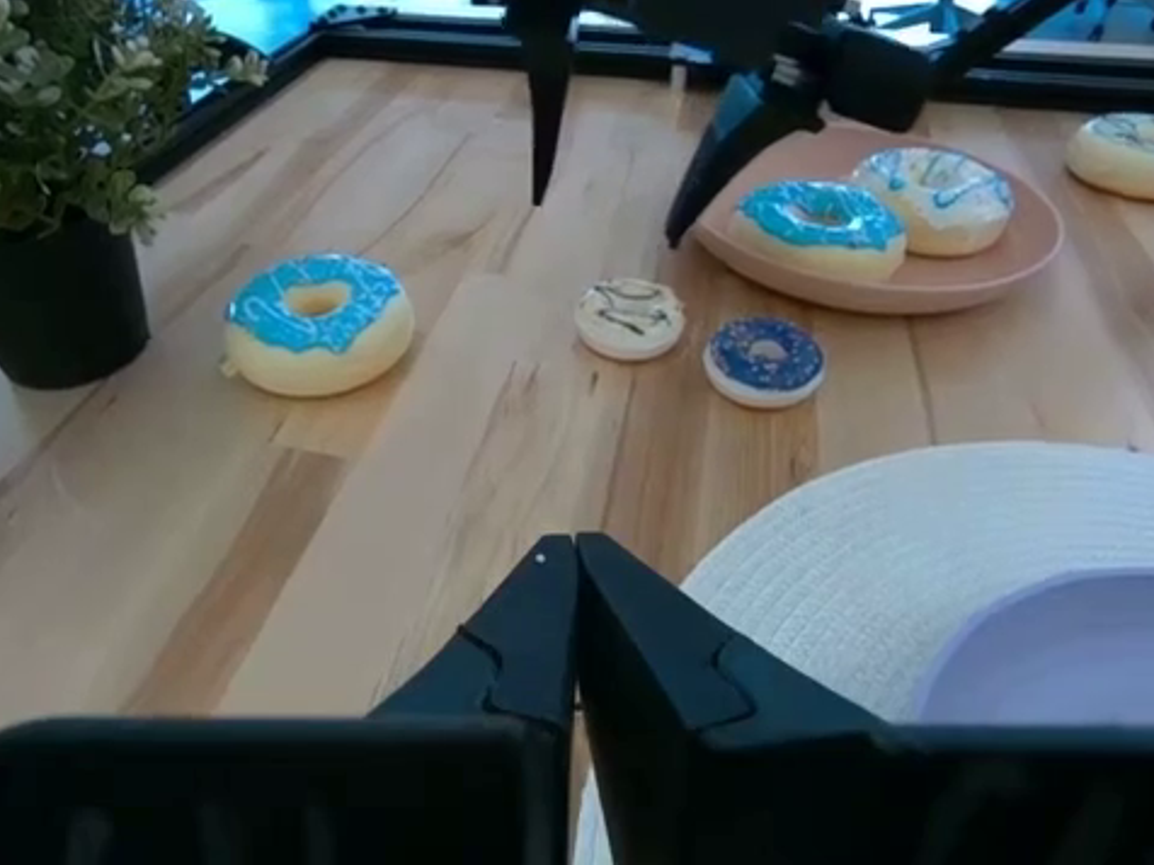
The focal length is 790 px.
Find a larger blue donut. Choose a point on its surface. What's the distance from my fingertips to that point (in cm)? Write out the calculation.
Where the fingertips would meet: at (580, 575), depth: about 11.0 cm
Larger blue donut: at (316, 321), depth: about 32.4 cm
Forward = object depth - fingertip depth = 32.4 - 11.0 = 21.4 cm
Right of the fingertips: about -8.9 cm
Down from the fingertips: about -6.7 cm
Straight-line distance = sqrt(forward^2 + right^2 + down^2) = sqrt(21.4^2 + (-8.9)^2 + (-6.7)^2) = 24.1 cm
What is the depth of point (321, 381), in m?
0.320
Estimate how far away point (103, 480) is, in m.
0.297
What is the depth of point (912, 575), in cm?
25.6
